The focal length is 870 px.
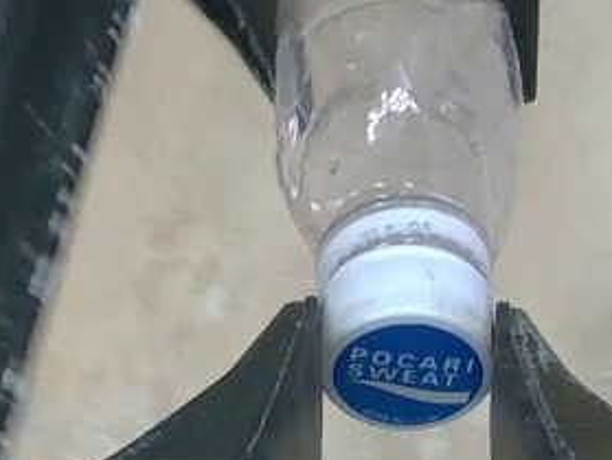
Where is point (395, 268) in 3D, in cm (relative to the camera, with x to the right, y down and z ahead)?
(1.5, 0.6, 13.9)

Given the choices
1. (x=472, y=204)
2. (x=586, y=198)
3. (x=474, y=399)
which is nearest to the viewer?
(x=474, y=399)

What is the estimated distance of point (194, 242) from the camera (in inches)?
14.90

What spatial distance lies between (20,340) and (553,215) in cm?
23.0

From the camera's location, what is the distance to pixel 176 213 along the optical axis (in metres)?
0.38

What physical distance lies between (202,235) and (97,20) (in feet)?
0.38

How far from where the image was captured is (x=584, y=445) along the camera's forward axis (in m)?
0.08

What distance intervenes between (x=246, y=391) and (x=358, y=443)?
0.25m

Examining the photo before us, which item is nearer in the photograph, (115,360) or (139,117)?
(115,360)

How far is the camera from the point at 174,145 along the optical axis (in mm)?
392

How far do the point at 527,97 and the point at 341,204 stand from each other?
0.279 feet

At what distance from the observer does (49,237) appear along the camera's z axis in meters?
0.39

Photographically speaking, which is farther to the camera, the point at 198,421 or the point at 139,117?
the point at 139,117

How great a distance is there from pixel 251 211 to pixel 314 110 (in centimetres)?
21.0

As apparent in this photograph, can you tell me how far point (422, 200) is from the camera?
0.15 m

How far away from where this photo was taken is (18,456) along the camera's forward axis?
371 millimetres

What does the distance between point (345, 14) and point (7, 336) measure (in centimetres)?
26.3

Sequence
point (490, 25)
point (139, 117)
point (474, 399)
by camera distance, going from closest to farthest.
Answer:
point (474, 399), point (490, 25), point (139, 117)

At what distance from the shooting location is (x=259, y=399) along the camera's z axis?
10.1cm

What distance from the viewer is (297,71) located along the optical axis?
17.6 cm

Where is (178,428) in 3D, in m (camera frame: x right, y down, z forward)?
(-0.013, 0.021, 0.095)

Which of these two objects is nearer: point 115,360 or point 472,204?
point 472,204

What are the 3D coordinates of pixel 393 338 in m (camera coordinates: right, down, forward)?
(0.014, 0.017, 0.132)
